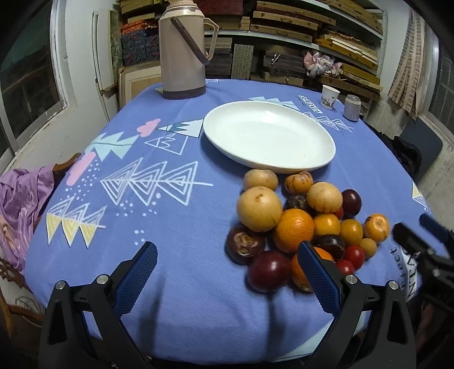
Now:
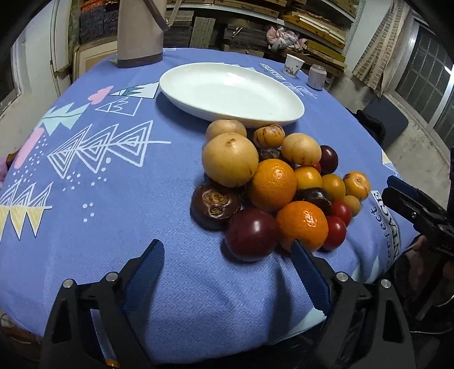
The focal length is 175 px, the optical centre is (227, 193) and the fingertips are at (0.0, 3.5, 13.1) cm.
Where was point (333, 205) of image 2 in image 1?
[346, 249]
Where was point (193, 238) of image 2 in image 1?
[223, 268]
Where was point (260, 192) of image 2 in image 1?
[280, 237]
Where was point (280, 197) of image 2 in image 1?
[296, 243]
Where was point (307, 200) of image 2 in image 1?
[320, 246]
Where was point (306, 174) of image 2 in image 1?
[326, 220]
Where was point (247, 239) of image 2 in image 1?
[265, 274]
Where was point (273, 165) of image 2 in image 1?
[294, 215]
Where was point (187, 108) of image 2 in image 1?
[229, 154]
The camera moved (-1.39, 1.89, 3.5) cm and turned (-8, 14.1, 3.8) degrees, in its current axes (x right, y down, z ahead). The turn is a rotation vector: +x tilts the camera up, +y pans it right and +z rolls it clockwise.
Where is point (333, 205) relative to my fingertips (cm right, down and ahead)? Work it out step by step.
In image 1: (346, 249)
Lens distortion: too large to triangulate
Estimated depth ≈ 16.0 cm
Right of the camera ≈ 11.2 cm
Down from the camera ≈ 1.3 cm
From the fingertips = (right, down, depth) - fingertips = (11.2, 1.3, 16.0) - (0.0, 3.5, 13.1) = (11.2, -2.2, 2.9) cm
If I closed now, would that point be between the fingertips? no
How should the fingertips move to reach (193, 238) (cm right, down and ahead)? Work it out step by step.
In image 1: (223, 268)
Lens distortion: small
With the camera's turn undone = (223, 268) rotated by (8, -14.1, -3.8) degrees = (184, 244)
Disparity in x = 184 - 193 = -9 px, too small to triangulate
Estimated depth ≈ 13.6 cm
Right of the camera ≈ -2.8 cm
Down from the camera ≈ 3.7 cm
From the fingertips = (right, down, depth) - fingertips = (-2.8, 3.7, 13.6) - (0.0, 3.5, 13.1) = (-2.8, 0.2, 0.5) cm
If I closed now, would that point be between the fingertips? maybe
